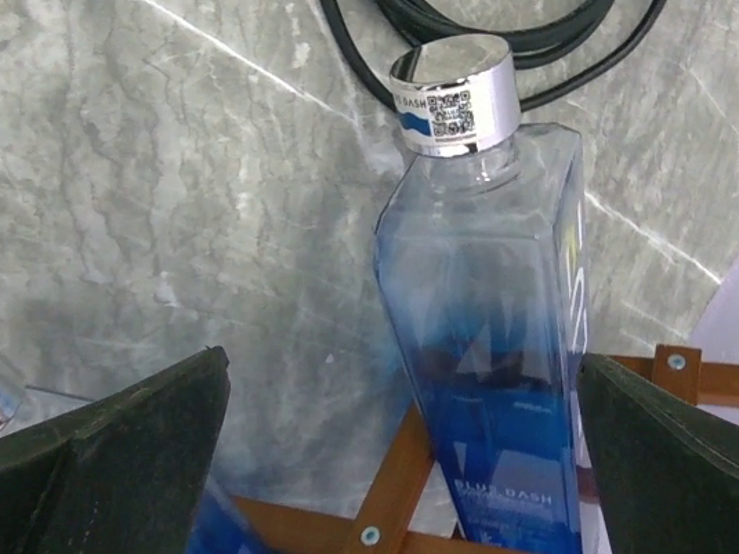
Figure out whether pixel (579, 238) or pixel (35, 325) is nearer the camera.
pixel (579, 238)
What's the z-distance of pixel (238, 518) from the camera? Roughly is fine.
~22 cm
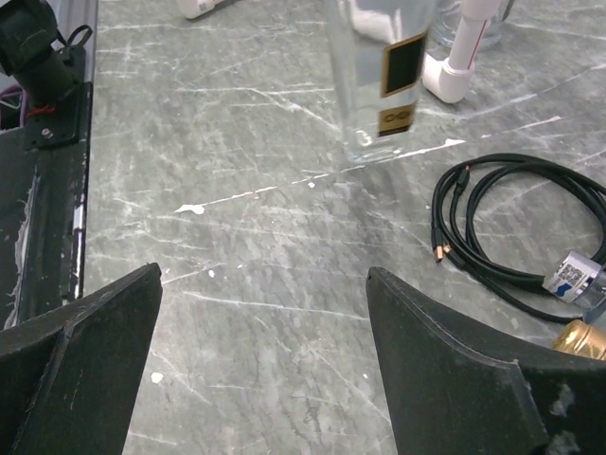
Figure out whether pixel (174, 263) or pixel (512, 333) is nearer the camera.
pixel (512, 333)
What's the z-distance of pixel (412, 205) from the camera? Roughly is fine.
~43 cm
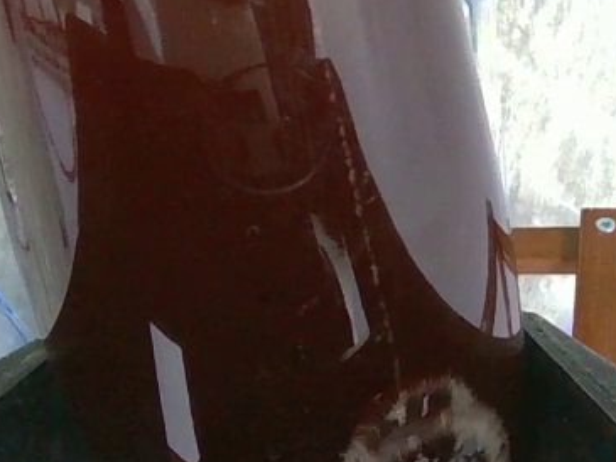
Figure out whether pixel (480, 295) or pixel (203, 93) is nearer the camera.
pixel (203, 93)
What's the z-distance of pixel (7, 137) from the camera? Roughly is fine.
~9 cm
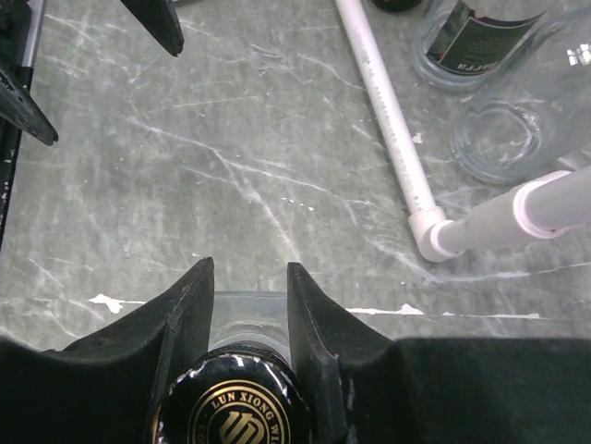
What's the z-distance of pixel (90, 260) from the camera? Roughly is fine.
~40 cm
